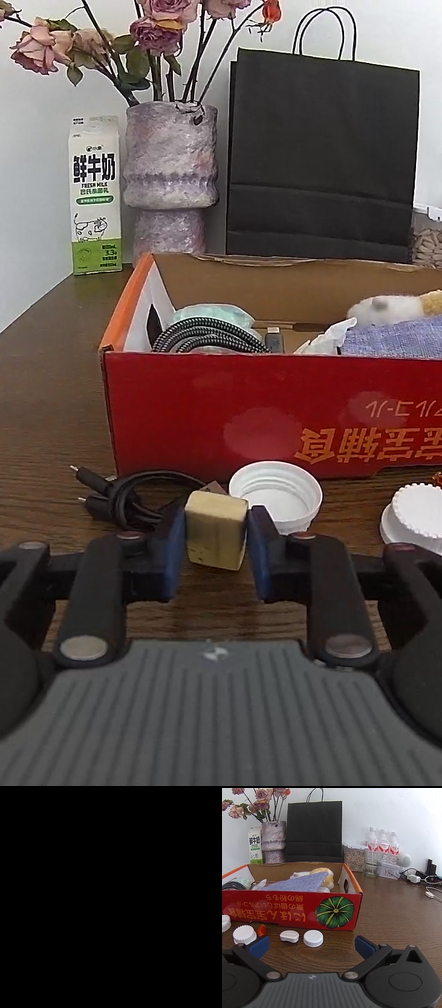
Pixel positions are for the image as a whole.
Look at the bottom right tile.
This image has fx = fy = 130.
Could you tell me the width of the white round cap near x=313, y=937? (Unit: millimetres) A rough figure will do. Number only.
30

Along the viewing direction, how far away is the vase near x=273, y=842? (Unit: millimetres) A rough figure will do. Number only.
558

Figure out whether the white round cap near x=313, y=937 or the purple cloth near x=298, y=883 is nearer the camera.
white round cap

